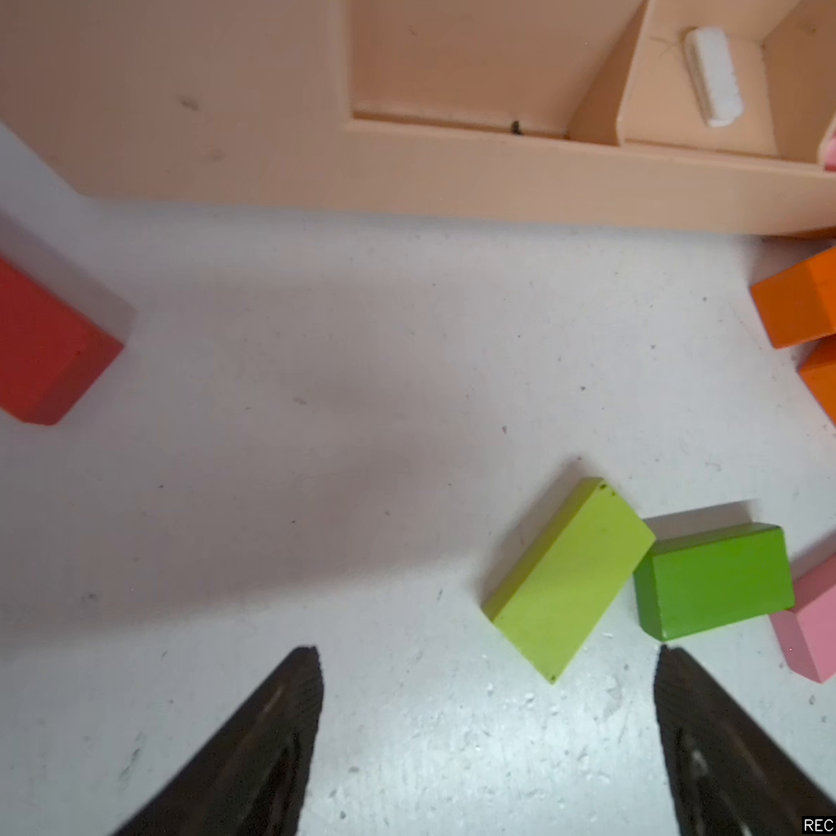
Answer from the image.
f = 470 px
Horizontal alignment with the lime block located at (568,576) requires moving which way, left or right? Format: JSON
{"estimate": "right"}
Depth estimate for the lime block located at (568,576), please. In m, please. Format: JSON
{"estimate_m": 0.157}
